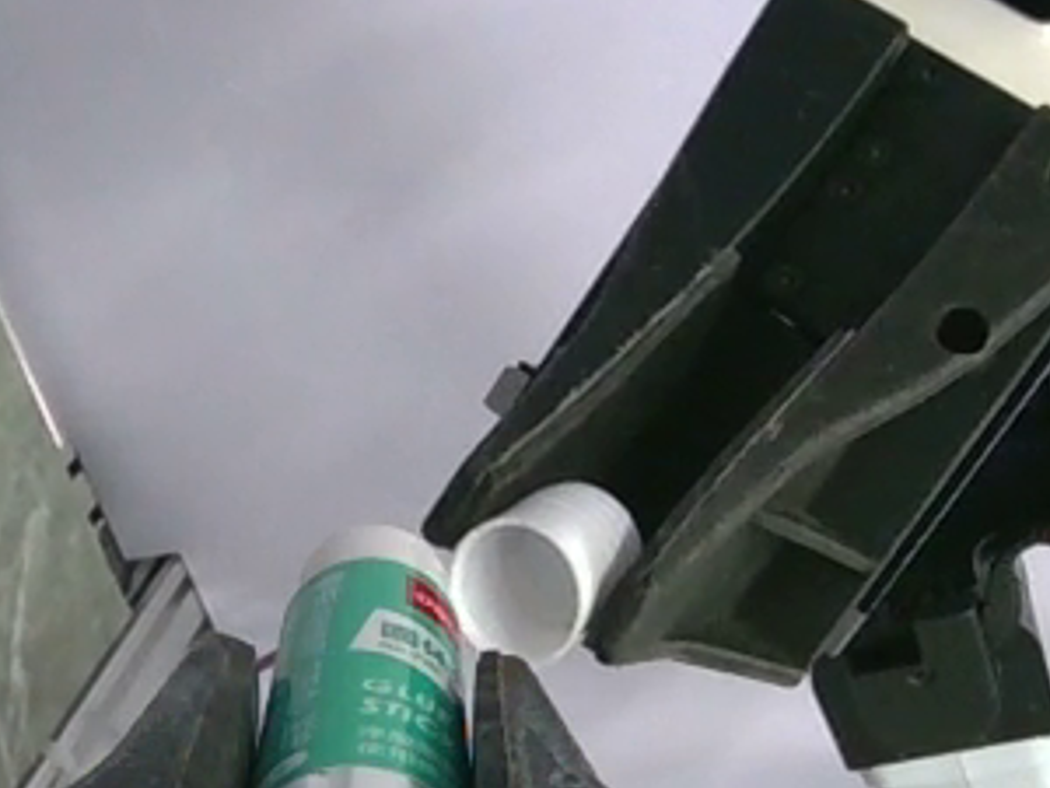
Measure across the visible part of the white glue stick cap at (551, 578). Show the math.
Real size: about 1.8 cm
Endpoints: (508, 508), (583, 630)
Size in pixels = sqrt((583 - 508)^2 + (630 - 508)^2) = 143 px
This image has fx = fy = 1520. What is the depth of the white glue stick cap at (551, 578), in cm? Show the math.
Distance from the camera = focal length * real size / size in pixels = 1520 * 1.8 / 143 = 19.1 cm
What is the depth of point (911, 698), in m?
0.372
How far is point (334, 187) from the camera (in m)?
0.745
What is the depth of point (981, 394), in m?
0.246
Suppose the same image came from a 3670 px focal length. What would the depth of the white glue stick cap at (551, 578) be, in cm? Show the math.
Distance from the camera = focal length * real size / size in pixels = 3670 * 1.8 / 143 = 46.2 cm
